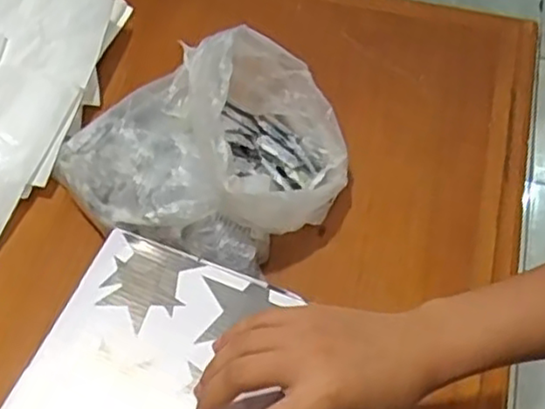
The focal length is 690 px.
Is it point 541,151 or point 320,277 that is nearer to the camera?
point 320,277

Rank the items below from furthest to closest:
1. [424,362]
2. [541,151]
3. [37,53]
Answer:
1. [541,151]
2. [37,53]
3. [424,362]

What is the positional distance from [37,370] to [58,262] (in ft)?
0.513

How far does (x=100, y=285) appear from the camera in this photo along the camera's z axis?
439 millimetres

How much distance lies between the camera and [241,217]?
0.520 m

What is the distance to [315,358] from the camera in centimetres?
37.2

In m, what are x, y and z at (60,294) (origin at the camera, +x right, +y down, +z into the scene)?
(-0.167, 0.071, 0.541)

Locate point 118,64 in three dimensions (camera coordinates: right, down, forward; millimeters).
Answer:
(-154, -140, 689)

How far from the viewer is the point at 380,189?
610mm

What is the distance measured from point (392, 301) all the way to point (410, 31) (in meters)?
0.293

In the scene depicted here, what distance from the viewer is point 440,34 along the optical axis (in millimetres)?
713

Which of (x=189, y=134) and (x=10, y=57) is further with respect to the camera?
(x=10, y=57)

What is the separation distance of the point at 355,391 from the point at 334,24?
446 mm

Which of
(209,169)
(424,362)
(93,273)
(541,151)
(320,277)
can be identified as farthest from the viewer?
(541,151)

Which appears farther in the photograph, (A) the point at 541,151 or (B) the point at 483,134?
(A) the point at 541,151

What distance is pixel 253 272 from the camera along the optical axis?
1.774 ft

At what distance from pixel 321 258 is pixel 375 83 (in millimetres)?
196

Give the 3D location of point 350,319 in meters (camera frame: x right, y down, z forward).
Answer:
(0.045, 0.067, 0.404)

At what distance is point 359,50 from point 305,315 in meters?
0.371

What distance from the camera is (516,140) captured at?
2.096 feet

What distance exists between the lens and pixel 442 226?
23.51 inches

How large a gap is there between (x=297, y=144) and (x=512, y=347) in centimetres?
26.8

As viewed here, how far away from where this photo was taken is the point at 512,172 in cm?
62.1
